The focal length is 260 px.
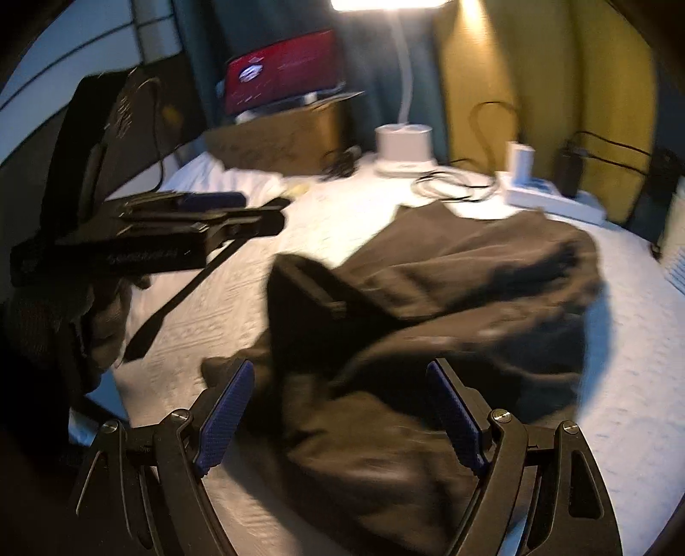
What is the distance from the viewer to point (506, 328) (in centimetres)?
13.6

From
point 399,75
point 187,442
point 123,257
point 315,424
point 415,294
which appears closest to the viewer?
point 187,442

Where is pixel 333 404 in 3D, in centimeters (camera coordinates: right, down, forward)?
(-0.4, 6.9, 15.3)

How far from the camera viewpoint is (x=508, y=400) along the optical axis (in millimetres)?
132

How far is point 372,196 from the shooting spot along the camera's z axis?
36.7cm

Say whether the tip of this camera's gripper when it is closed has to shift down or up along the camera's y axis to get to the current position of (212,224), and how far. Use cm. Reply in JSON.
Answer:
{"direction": "up", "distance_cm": 6.8}

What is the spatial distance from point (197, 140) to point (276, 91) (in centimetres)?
23.2

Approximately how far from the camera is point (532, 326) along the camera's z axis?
13.0cm

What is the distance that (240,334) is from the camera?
0.232 meters

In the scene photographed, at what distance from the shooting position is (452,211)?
0.919 feet

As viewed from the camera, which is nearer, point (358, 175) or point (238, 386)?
point (238, 386)

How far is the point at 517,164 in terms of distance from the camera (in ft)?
0.945

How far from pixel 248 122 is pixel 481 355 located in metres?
0.494

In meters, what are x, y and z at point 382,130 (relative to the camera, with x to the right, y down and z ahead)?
(0.074, -0.288, 0.398)

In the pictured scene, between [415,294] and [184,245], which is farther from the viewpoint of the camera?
[415,294]

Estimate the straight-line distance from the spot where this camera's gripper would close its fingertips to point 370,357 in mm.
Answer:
31

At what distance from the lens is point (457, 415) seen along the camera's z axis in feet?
0.256

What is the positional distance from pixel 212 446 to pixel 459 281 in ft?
0.580

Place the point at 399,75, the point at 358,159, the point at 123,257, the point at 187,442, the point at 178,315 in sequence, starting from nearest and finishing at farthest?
the point at 187,442
the point at 123,257
the point at 178,315
the point at 399,75
the point at 358,159

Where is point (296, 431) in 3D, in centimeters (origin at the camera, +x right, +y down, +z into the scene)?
(-2.6, 8.2, 13.8)

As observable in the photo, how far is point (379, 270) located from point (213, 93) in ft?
1.768

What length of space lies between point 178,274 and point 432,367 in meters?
0.337

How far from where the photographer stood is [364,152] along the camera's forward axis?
505mm

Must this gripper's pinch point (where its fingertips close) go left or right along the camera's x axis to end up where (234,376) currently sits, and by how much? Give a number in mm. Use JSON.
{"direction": "left", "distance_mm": 43}

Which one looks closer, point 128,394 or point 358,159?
point 128,394

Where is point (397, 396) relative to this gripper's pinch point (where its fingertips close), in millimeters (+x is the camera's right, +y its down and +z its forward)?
(34, 29, 25)

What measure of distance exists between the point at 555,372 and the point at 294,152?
479 millimetres
